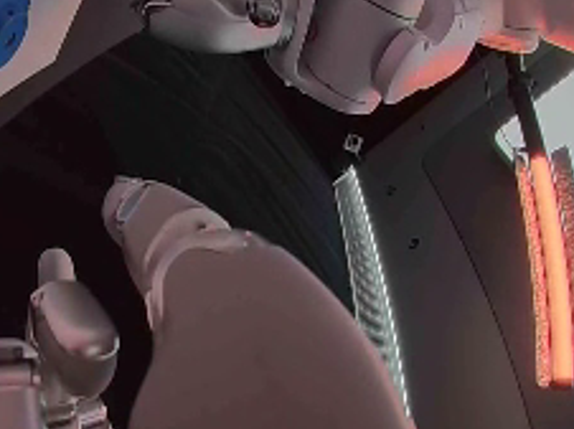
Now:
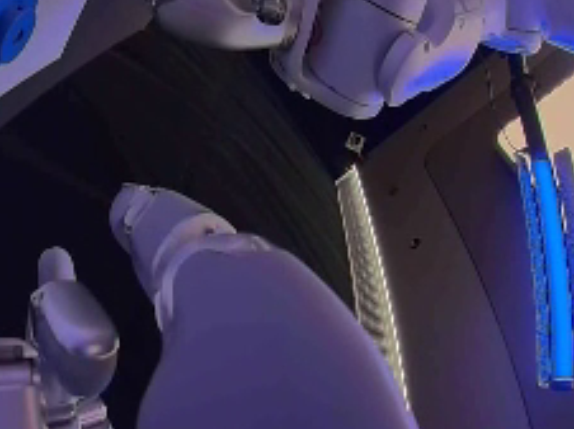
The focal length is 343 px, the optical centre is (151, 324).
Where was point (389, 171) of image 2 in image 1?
[387, 171]
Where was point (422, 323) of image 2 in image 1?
[421, 323]
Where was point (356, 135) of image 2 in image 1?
[354, 136]
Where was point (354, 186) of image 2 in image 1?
[351, 186]
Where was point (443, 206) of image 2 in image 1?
[440, 206]
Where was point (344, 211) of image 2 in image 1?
[341, 212]
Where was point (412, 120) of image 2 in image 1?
[410, 120]
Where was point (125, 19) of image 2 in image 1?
[118, 24]
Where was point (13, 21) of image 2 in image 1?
[5, 26]
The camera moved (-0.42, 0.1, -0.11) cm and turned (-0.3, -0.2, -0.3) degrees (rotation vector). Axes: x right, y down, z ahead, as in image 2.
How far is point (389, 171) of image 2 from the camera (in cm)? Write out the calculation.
In image 1: (387, 171)
Lens distortion: too large to triangulate
Depth by eye: about 203.4 cm
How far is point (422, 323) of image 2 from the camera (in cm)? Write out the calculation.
In image 1: (421, 323)
Lens distortion: too large to triangulate
Depth by eye: about 142.4 cm
